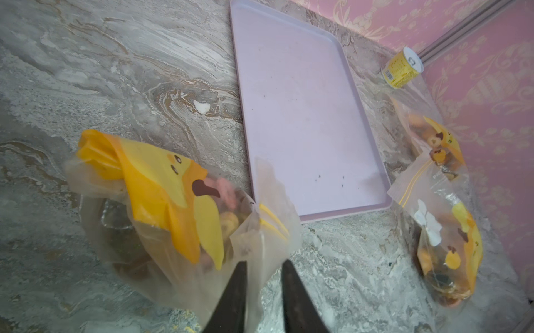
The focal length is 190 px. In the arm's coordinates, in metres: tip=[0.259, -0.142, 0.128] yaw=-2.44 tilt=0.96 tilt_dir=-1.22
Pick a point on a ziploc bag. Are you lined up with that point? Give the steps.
Ziploc bag: at (449, 250)
Going straight down, the gripper lands at: (214, 259)
Offset right in the picture ~ 0.332 m
Offset up in the picture ~ 0.007 m
Picture right, in the arm's axes = (cos(yaw), sin(yaw)) = (cos(-2.44), sin(-2.44)) = (-0.764, -0.645)
Picture up, in the arm's axes = (-sin(yaw), cos(yaw)) = (0.645, -0.764)
Move = offset right * picture right + offset up * picture up = 0.332 * (-0.764, -0.645) + 0.007 * (0.645, -0.764) = (-0.249, -0.219) m
Target = tip + move = (0.259, -0.142) + (-0.249, -0.219) = (0.010, -0.361) m
Distance to move = sqrt((-0.249)**2 + (-0.219)**2) = 0.332 m
Lined up (within 0.02 m)? 0.332 >= 0.02, so no
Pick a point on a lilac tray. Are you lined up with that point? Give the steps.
Lilac tray: at (304, 119)
Going straight down, the gripper lands at: (214, 259)
Offset right in the picture ~ 0.130 m
Offset up in the picture ~ 0.198 m
Picture right, in the arm's axes = (cos(yaw), sin(yaw)) = (cos(-2.44), sin(-2.44)) = (-0.764, -0.645)
Picture up, in the arm's axes = (-sin(yaw), cos(yaw)) = (0.645, -0.764)
Move = offset right * picture right + offset up * picture up = 0.130 * (-0.764, -0.645) + 0.198 * (0.645, -0.764) = (0.028, -0.235) m
Target = tip + move = (0.259, -0.142) + (0.028, -0.235) = (0.287, -0.377) m
Distance to move = sqrt(0.028**2 + (-0.235)**2) = 0.237 m
Lined up (within 0.02 m)? 0.237 >= 0.02, so no
